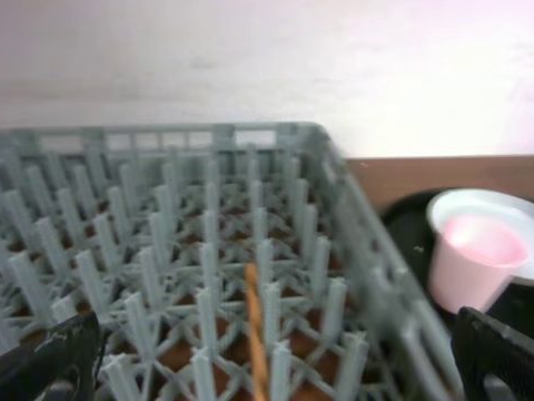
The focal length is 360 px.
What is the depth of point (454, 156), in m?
0.704
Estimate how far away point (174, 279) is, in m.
0.390
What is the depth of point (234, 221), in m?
0.477
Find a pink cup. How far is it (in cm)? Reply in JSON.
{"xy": [463, 265], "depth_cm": 33.5}
